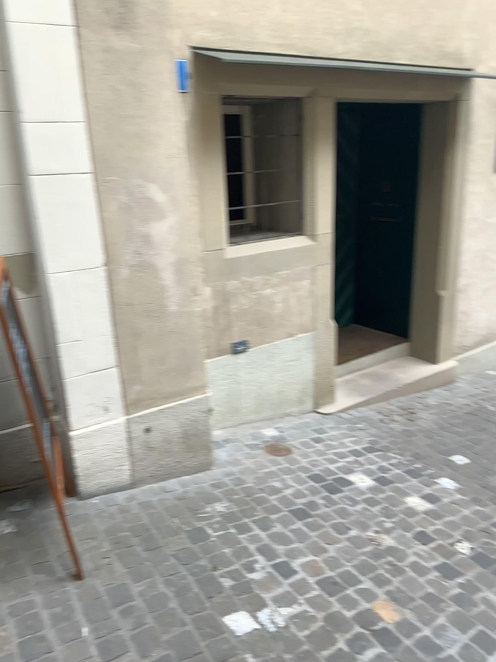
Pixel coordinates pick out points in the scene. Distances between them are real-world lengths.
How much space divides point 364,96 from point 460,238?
1.58m

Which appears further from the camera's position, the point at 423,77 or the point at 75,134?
the point at 423,77

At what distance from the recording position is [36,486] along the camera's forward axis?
2.64 meters

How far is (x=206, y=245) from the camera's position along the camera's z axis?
10.1 ft

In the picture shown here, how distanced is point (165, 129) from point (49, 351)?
3.83ft

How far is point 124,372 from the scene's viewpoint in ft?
8.53

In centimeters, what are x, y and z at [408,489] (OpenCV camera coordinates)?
(88, 90, 300)

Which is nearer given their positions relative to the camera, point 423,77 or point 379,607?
point 379,607

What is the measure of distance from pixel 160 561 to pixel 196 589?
21cm

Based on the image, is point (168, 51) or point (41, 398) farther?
point (168, 51)

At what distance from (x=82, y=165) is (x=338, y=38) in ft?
6.35

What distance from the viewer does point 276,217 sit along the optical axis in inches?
152

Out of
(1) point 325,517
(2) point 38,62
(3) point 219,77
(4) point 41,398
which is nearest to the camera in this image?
(4) point 41,398

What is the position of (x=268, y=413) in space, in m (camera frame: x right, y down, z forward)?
(0.15, 0.61, 3.70)

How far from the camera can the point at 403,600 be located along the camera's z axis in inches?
85.0

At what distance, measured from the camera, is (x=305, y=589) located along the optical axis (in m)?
2.17

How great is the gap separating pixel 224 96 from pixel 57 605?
2.65m

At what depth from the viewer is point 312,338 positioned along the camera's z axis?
3.77 meters

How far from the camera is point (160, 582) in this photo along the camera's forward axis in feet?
6.97

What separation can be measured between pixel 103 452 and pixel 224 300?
3.78 feet

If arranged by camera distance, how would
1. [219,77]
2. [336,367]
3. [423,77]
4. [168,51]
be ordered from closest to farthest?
[168,51], [219,77], [423,77], [336,367]

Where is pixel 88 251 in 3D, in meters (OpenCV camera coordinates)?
(-0.69, -0.31, 2.38)

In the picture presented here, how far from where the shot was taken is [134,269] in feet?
8.27
